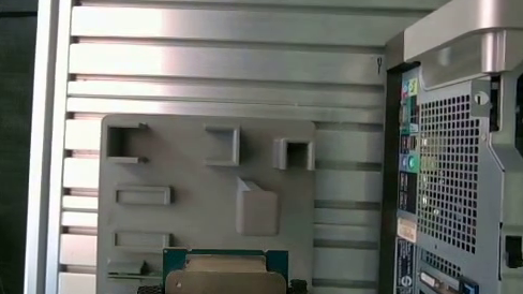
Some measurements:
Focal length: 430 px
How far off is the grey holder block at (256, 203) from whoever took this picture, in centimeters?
approx. 29.0 cm

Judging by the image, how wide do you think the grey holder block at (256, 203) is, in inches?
approx. 1.1 in

